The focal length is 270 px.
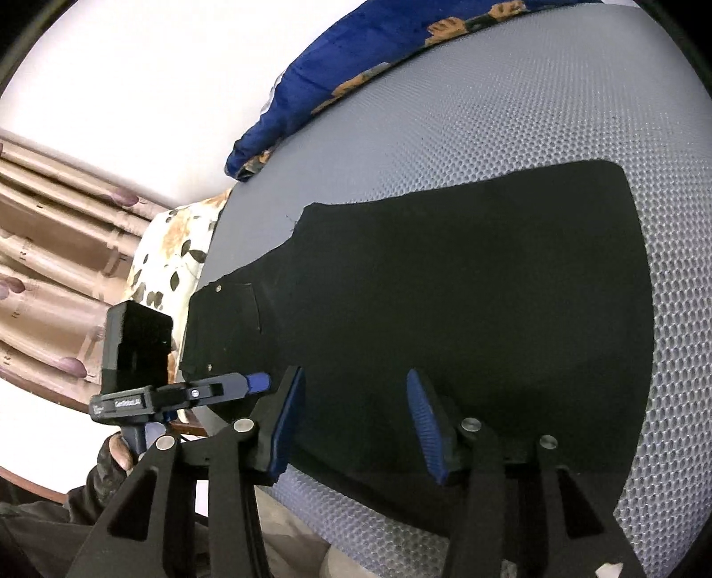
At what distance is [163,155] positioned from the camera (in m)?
0.681

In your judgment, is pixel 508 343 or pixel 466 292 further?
pixel 466 292

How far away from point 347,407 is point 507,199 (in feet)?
0.557

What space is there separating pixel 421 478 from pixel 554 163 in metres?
0.209

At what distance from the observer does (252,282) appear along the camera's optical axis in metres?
0.312

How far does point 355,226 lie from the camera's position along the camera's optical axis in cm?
22.2

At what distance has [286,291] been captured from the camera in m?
0.258

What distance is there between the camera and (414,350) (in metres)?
0.156

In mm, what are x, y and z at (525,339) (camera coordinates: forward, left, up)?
(117, -85, -18)

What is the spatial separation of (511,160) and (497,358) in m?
0.136

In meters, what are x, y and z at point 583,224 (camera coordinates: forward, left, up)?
(0.106, -0.125, 0.042)

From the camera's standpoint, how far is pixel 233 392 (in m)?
0.190

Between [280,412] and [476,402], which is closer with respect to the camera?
[280,412]

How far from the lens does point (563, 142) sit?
12.2 cm

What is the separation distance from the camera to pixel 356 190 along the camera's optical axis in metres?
0.265

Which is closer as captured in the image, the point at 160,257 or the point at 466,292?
the point at 466,292

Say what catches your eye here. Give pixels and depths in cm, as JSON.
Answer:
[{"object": "mat", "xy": [534, 111], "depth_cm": 14.1}, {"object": "blue patterned blanket", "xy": [338, 76], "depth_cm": 33.1}, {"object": "pants", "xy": [467, 303], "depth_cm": 14.3}, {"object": "floral pillow", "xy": [178, 249], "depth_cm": 68.3}]

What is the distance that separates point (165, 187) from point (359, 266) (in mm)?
1117
